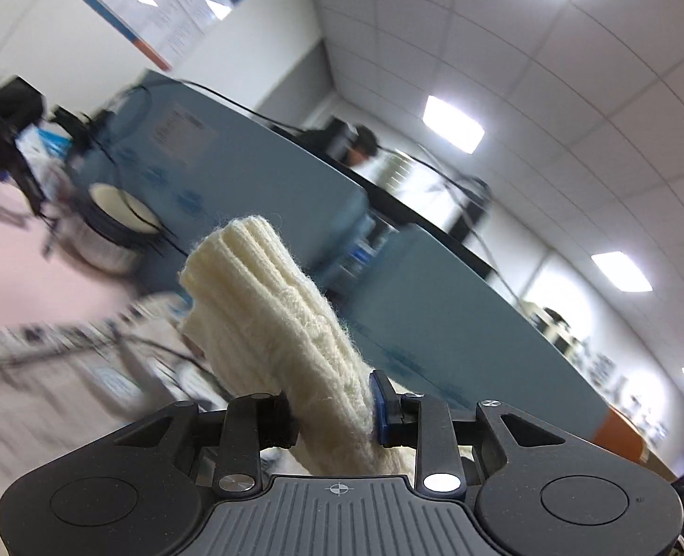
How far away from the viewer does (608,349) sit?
11.367 feet

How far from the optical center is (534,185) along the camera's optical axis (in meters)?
2.934

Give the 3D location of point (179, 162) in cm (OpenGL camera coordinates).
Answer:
(-23.4, 16.9, -44.9)

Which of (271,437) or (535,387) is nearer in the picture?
(271,437)

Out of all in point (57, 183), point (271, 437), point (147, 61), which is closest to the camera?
point (271, 437)

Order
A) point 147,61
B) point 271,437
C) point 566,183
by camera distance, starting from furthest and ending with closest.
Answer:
point 566,183 > point 147,61 > point 271,437

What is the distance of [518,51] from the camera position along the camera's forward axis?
163.7 centimetres

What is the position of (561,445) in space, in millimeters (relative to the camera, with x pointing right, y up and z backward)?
(51, -38, -62)

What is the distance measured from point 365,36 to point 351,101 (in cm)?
145.3

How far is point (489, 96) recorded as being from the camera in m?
2.271

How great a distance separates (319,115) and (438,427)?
4358 millimetres

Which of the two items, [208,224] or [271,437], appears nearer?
[271,437]

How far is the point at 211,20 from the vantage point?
1.732 meters

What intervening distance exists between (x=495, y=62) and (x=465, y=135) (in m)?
1.167

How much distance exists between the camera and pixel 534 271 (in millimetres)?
3719

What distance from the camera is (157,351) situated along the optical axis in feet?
0.922

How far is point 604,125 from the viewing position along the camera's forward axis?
1.607 metres

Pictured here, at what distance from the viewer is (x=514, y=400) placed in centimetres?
41.6

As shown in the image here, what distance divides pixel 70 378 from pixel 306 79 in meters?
3.679

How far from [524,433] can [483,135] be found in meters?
3.318

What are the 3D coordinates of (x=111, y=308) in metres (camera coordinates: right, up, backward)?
(-0.259, -0.031, -0.331)

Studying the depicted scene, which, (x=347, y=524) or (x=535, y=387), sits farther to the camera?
(x=535, y=387)

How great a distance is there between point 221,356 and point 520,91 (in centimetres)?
262.2
